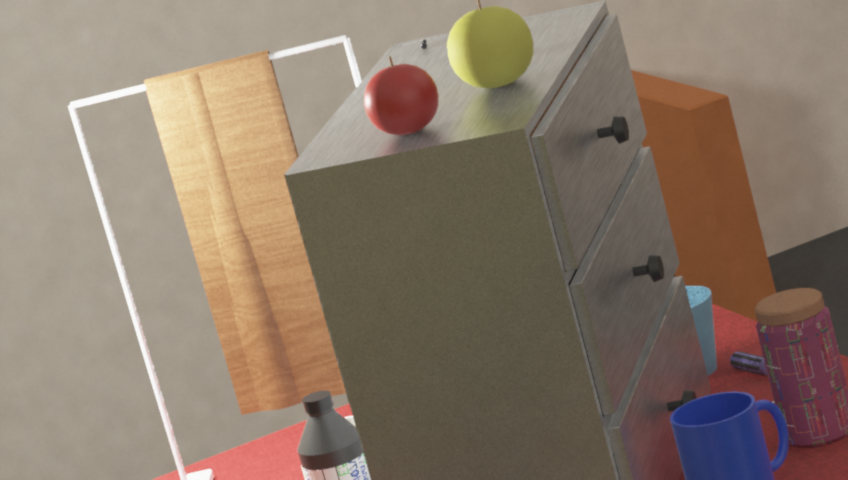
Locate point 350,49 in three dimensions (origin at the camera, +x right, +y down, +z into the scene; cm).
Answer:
(-7.8, -20.1, 340.5)

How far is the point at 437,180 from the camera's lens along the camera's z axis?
2.97 meters

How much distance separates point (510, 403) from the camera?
119.16 inches

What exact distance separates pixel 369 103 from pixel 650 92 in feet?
10.85

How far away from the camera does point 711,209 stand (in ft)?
20.17

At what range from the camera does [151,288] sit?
20.475ft

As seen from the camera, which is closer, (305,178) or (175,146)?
(305,178)

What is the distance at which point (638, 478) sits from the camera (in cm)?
306.4

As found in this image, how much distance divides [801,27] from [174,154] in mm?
3405

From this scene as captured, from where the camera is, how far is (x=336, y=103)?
631.8cm

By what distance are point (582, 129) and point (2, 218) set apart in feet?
10.35

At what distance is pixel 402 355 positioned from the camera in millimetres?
3034

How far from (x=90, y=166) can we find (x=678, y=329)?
2.149 ft

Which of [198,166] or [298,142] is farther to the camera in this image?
[298,142]

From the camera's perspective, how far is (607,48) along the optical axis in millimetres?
3271

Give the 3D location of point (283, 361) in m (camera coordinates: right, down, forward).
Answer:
(-0.153, 0.132, 3.499)

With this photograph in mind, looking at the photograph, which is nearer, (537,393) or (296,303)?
(537,393)
